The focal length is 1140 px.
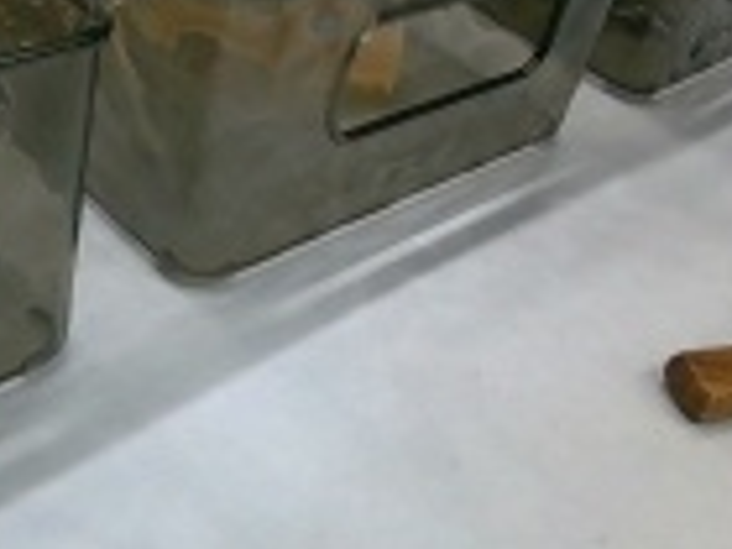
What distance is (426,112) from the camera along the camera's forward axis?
284mm

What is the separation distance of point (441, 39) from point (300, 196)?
12.1cm

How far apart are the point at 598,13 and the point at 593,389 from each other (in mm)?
113

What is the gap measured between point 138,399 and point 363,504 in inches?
1.97

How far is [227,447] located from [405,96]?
0.152m

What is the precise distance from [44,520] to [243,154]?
0.282 ft

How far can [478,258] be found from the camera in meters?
0.294

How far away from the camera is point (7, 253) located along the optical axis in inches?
7.87

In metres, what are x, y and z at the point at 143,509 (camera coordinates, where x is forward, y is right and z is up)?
(0.208, -0.041, -0.044)

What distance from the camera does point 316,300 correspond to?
267mm

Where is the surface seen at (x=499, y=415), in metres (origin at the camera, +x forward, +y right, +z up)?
(0.251, 0.029, -0.031)

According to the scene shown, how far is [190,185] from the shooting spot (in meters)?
0.242

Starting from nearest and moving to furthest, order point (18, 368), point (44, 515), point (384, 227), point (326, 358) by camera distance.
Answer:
point (44, 515)
point (18, 368)
point (326, 358)
point (384, 227)

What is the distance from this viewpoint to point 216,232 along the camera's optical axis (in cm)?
25.1

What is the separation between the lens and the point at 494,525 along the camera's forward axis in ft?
0.741

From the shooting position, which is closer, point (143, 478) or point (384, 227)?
point (143, 478)

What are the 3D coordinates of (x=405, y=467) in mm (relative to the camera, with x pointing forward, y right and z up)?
(233, 7, -39)

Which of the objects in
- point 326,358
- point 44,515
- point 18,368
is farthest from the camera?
point 326,358

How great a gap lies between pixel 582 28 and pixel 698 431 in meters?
0.118

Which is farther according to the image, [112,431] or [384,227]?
[384,227]

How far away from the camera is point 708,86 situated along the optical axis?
1.333 feet

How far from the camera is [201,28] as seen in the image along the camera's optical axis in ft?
0.720
